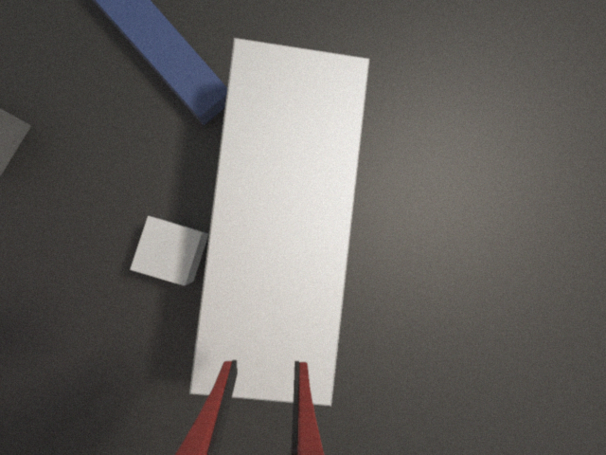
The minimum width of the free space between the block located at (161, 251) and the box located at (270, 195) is 1.0 cm.
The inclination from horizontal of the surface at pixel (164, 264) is 0 degrees.
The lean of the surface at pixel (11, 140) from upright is 0 degrees.
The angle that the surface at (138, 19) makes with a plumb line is 90 degrees.
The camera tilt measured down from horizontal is 85 degrees.
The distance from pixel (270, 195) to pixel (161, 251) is 8.0 cm.
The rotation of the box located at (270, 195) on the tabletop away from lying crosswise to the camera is 83 degrees.
